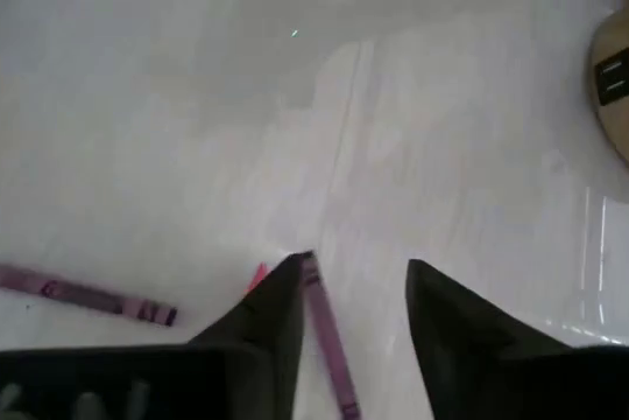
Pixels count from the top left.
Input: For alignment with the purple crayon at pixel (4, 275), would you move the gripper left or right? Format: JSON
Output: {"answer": "left"}
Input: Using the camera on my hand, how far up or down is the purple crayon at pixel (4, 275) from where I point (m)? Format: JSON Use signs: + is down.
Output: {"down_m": 0.017}
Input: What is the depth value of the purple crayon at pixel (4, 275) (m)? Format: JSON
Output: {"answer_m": 0.141}
